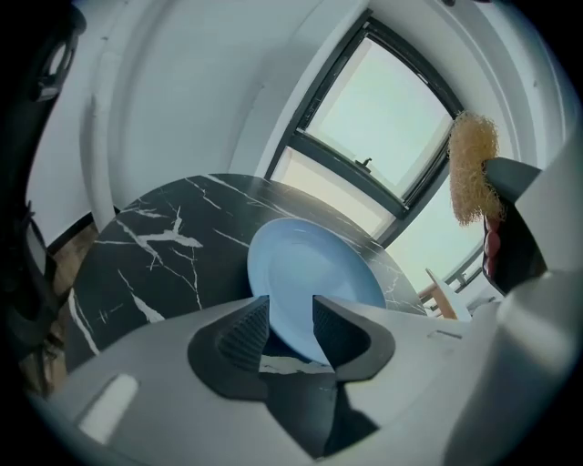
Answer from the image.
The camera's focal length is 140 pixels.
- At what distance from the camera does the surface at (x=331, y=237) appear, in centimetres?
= 25.2
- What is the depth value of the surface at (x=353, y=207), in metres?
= 0.863
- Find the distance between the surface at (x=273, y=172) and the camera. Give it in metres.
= 0.690
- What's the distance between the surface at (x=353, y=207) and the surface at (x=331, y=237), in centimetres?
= 71.9
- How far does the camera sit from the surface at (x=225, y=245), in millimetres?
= 188
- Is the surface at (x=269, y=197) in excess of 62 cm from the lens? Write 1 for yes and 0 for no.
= 0
